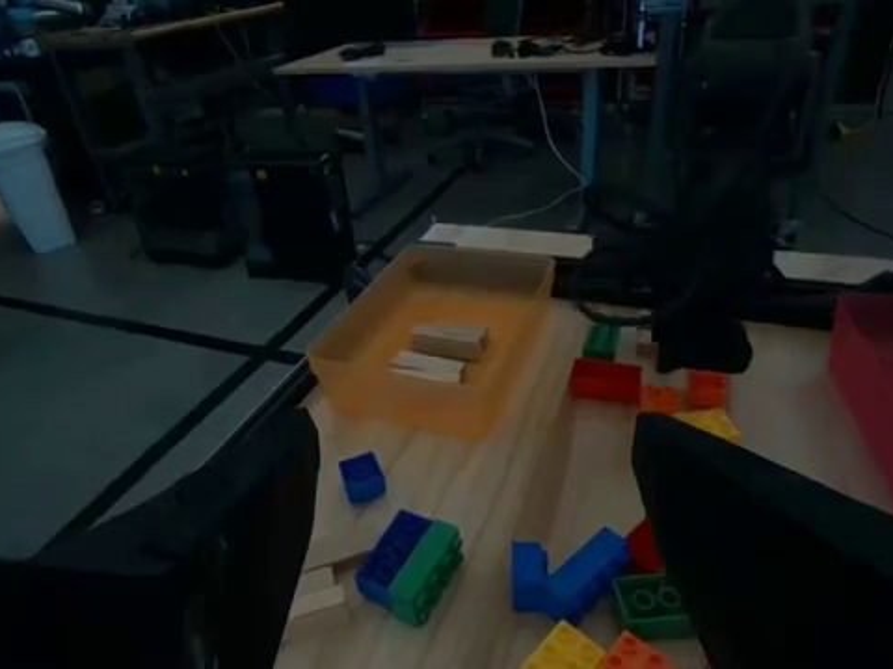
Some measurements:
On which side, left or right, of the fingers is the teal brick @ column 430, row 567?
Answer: My answer: left.
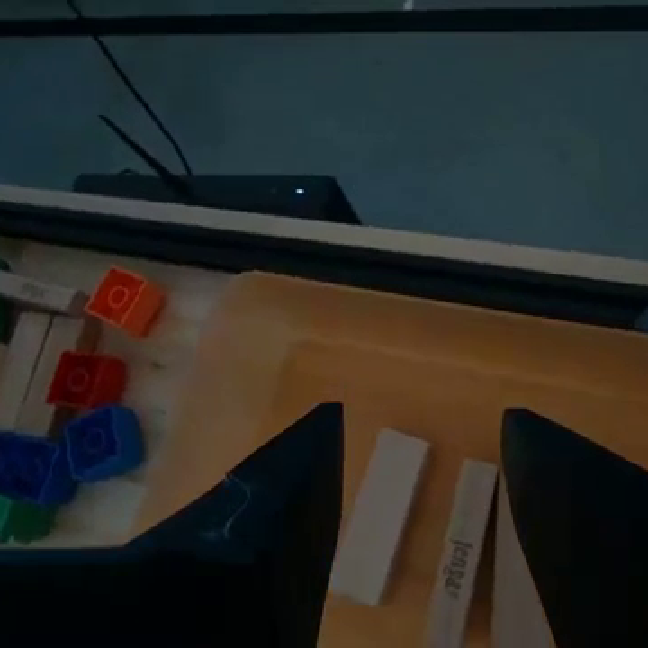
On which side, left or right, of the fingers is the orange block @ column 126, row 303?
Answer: My answer: left.
